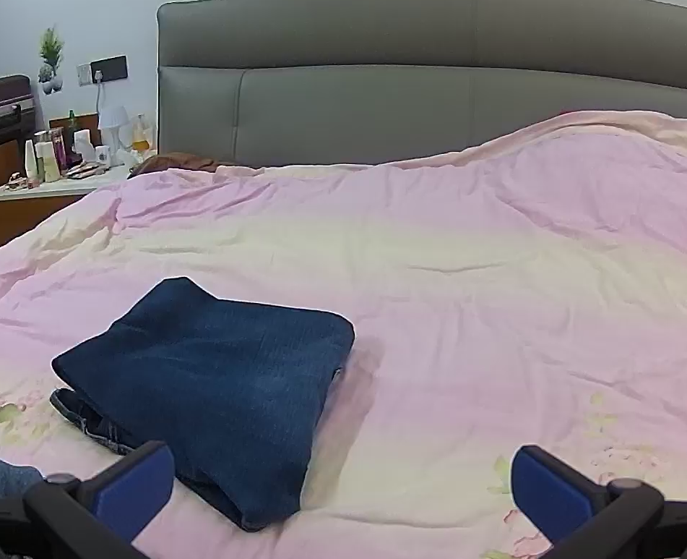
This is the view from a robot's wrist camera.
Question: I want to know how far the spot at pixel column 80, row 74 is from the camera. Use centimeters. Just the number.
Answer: 177.7

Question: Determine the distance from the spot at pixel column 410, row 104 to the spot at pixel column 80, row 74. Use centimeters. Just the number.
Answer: 129.7

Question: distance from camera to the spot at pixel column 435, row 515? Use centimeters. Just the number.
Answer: 38.4

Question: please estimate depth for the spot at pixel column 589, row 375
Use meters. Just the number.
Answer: 0.533

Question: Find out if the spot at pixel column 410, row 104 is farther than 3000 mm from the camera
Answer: No

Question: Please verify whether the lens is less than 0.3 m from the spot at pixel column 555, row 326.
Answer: No

